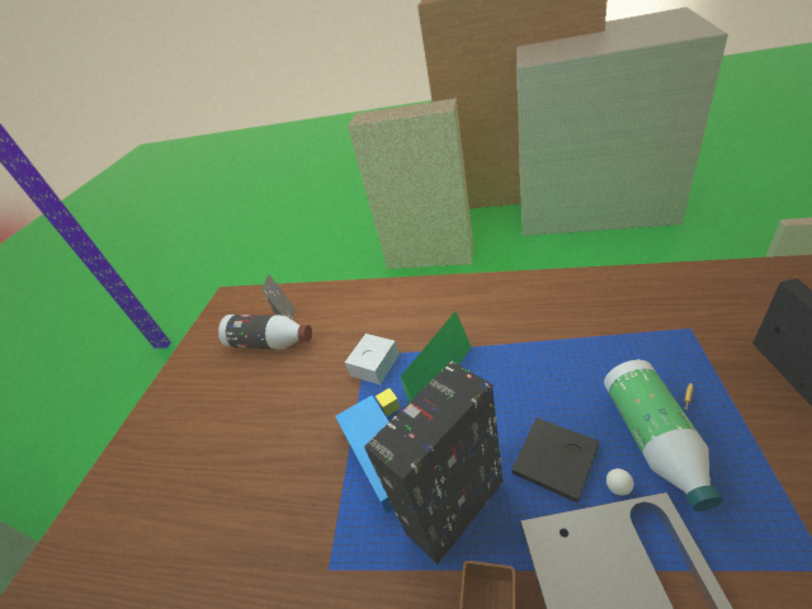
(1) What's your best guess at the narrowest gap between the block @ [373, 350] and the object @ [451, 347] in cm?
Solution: 7
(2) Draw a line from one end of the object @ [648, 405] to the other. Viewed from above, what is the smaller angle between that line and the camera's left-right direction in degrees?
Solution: 84
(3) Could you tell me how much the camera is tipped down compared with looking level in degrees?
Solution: 40
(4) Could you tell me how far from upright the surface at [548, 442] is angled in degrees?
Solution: 90
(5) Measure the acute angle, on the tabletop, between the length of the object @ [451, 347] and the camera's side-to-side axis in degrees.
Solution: 54
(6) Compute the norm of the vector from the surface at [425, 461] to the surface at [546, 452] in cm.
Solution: 24
